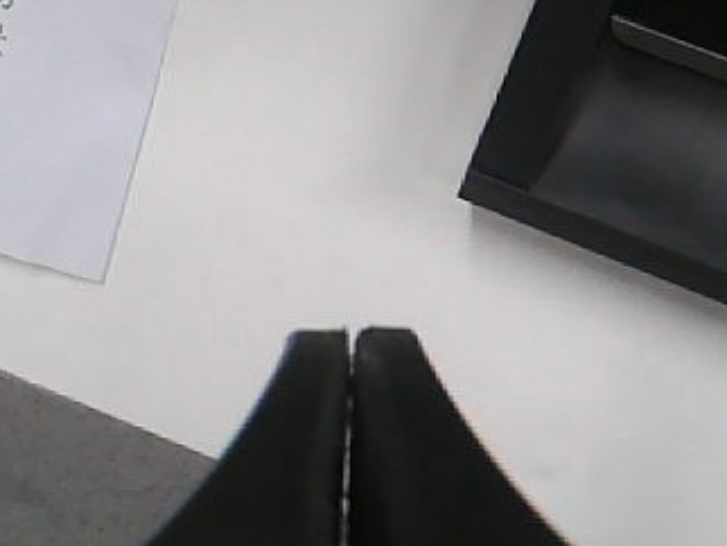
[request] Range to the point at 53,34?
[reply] 69.3 centimetres
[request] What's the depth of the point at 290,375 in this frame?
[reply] 10.3 centimetres
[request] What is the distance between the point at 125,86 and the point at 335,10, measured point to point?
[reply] 15.2 centimetres
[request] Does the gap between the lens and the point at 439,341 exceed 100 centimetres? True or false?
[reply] False
